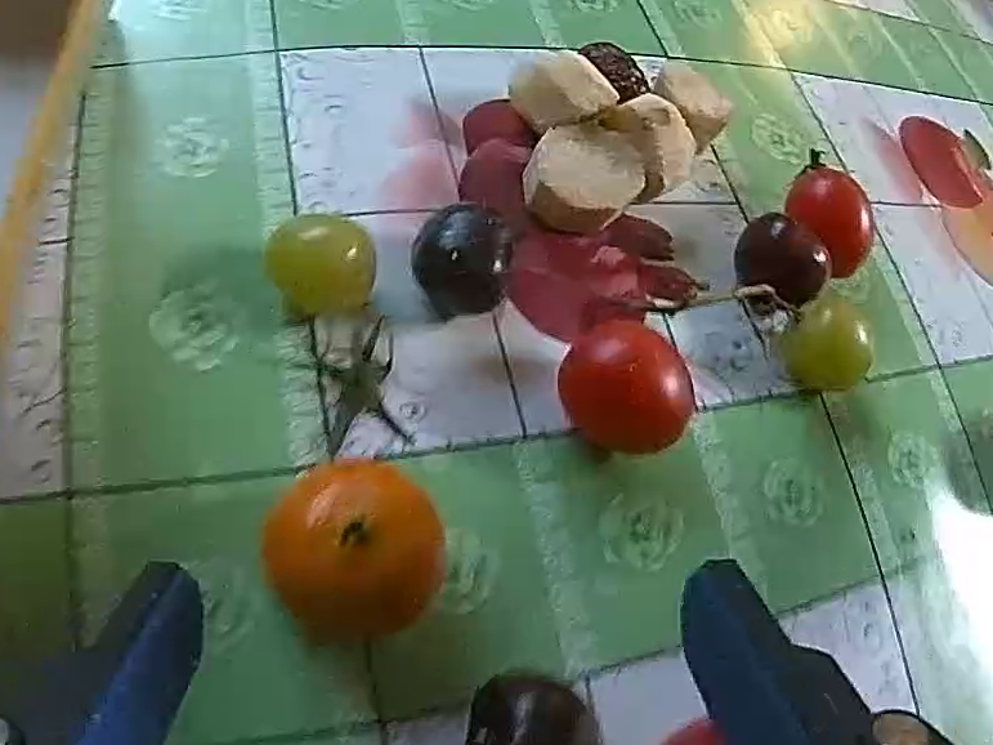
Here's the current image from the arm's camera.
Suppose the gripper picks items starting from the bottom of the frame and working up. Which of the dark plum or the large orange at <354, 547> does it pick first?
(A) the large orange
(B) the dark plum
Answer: B
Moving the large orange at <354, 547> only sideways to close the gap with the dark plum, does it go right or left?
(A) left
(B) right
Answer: B
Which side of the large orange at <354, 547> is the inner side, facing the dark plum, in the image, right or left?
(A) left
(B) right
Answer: B
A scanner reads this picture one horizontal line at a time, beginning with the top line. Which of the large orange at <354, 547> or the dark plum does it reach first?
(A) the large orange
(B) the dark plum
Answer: A
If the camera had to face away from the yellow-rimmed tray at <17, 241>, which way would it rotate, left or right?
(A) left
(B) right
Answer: B
